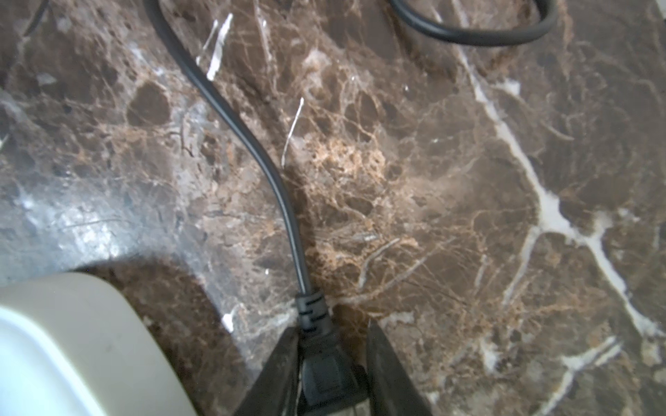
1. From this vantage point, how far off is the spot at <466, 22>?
10.2 cm
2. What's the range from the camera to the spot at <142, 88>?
9.1 cm
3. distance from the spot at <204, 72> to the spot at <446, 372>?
15.8 cm
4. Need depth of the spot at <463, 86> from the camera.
10.3 cm
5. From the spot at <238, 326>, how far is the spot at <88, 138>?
9.0 cm
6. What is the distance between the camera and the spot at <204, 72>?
9.3 cm
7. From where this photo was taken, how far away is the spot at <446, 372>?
10.5 cm
